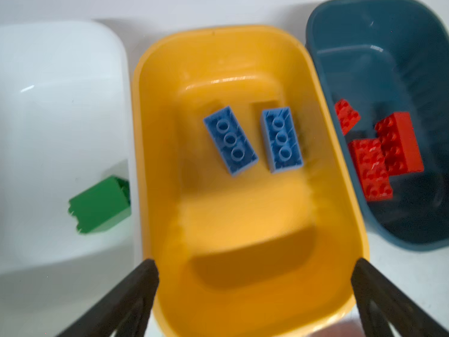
In the photo, the blue studded plastic brick @ (237, 153) is found to the left of the gripper.
Counting only the direction the gripper points, the blue studded plastic brick @ (237, 153) is ahead of the jaw tips by 12.6cm.
For the fingers to line up with the yellow tub @ (255, 242), the hand should shift 0.4cm right.
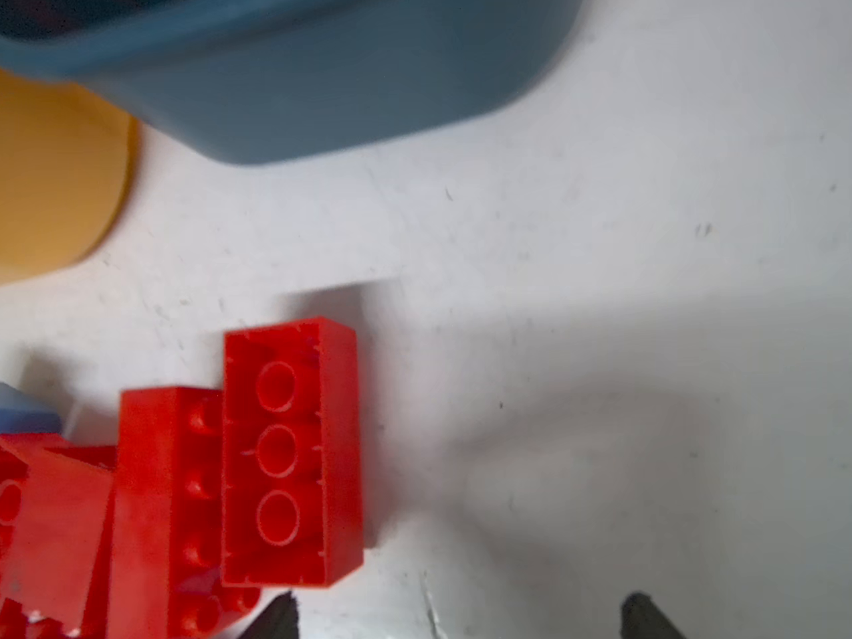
In the photo, the red lego @ (291, 428) is found to the left of the gripper.
Counting only the direction the gripper points, the red lego @ (291, 428) is ahead of the jaw tips by 3.7cm.
